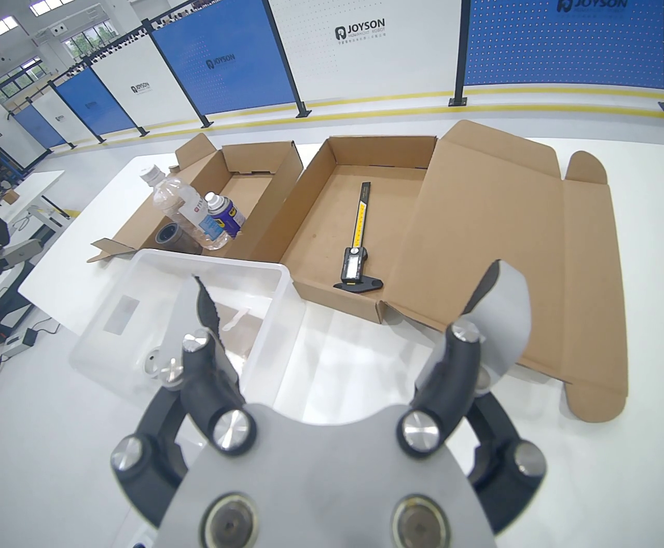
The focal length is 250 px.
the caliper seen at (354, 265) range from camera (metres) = 0.4
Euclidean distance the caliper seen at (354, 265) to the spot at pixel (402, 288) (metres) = 0.1
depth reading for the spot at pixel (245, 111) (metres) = 2.9
